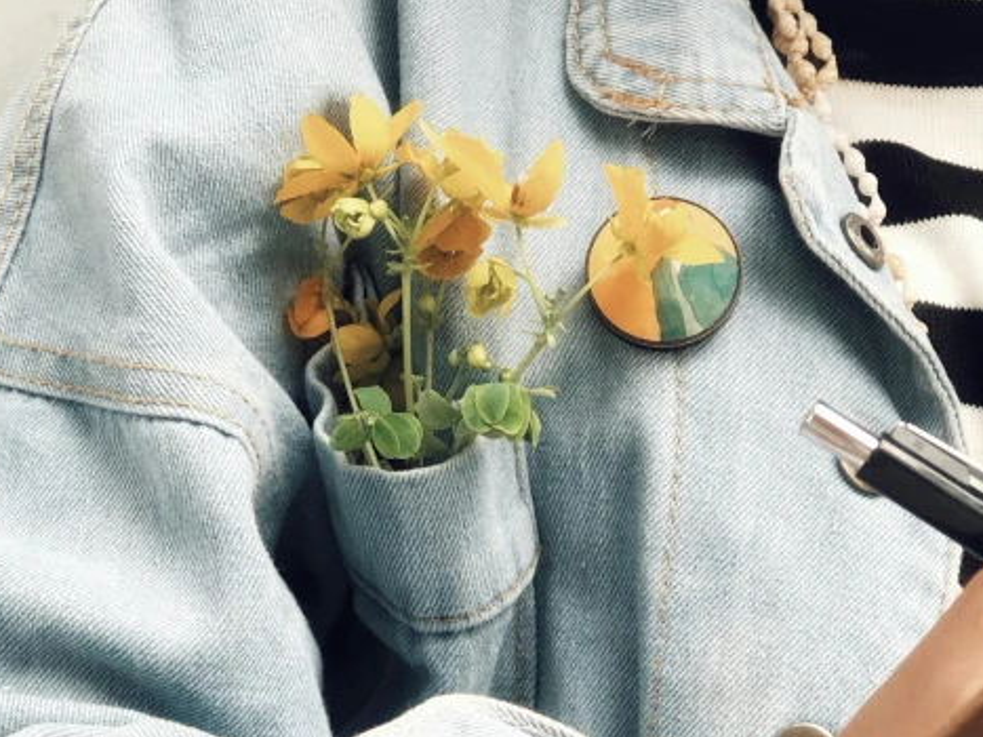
| the flower bouquet in pocket at [440, 276] / the white beaded necklace at [805, 38] distance | 17cm |
| the chest pocket at [440, 563] / the pin with colorful design at [661, 268] distance | 10cm |
| pixel [146, 571] / pixel [885, 538] distance | 20cm |
| pixel [676, 670] / pixel [144, 9] distance | 22cm |
